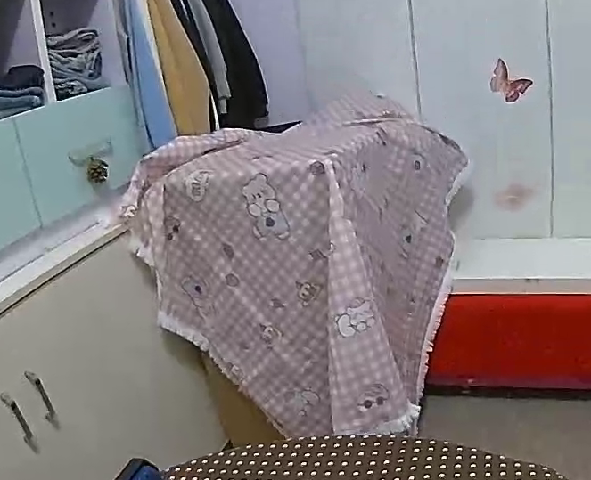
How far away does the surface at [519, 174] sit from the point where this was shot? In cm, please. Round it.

155

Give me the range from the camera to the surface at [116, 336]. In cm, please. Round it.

110

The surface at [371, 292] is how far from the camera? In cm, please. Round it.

102

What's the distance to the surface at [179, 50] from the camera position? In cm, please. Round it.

133

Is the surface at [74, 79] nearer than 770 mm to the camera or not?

No.

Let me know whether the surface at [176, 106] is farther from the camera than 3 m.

No.

